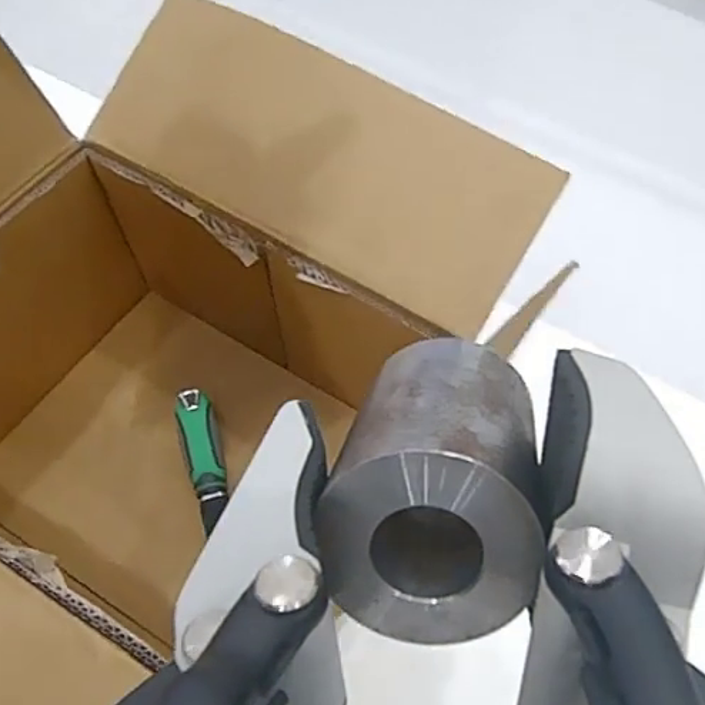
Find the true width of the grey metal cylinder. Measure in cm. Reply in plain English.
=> The true width of the grey metal cylinder is 3.5cm.
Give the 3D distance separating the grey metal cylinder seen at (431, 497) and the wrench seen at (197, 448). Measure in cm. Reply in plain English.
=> The actual distance between the grey metal cylinder and the wrench is close to 43.9cm.
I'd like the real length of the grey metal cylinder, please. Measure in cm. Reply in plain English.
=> A ruler laid along the grey metal cylinder would read about 5.2cm.
